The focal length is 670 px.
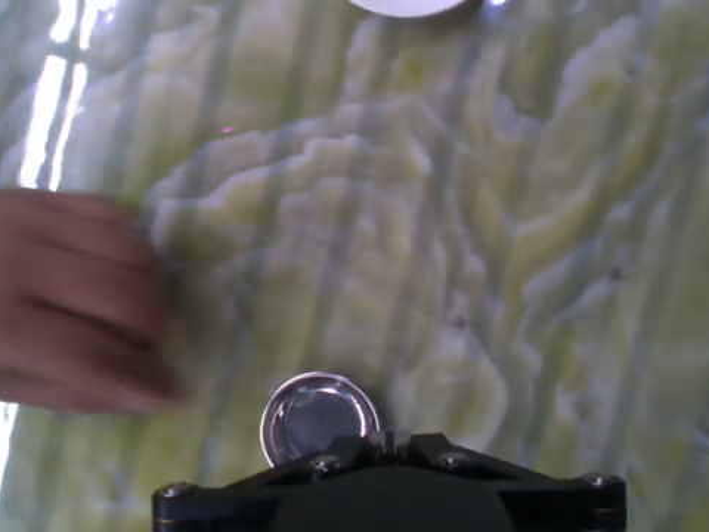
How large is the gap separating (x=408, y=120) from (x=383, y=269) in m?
0.08

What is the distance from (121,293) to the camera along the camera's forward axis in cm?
27.2

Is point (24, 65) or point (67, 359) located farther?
point (24, 65)

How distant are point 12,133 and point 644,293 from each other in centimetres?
32.9

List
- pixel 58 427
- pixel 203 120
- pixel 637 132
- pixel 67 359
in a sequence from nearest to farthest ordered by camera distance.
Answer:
pixel 67 359 → pixel 637 132 → pixel 203 120 → pixel 58 427

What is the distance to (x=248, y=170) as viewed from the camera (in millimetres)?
342

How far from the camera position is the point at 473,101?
0.33 m

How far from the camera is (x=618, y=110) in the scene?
319 mm

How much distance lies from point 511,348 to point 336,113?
14.8 cm

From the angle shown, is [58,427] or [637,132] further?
[58,427]

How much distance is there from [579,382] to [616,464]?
0.05 m

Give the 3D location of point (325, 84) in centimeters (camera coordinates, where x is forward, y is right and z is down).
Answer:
(33.4, -1.4, -9.0)

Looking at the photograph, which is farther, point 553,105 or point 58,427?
point 58,427

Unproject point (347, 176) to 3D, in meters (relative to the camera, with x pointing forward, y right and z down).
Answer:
(0.336, -0.003, -0.045)

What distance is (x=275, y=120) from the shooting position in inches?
13.31

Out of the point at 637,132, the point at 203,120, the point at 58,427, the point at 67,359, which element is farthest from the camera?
the point at 58,427

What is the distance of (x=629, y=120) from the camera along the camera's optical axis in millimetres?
319

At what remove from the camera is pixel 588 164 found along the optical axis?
0.32 m

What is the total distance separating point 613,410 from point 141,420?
24.4 centimetres

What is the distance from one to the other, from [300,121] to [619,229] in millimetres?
168

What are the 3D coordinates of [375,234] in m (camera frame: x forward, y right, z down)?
(0.337, 0.011, -0.016)

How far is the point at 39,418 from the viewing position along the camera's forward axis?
1.197 feet

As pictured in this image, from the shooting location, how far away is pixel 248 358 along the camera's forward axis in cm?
35.0
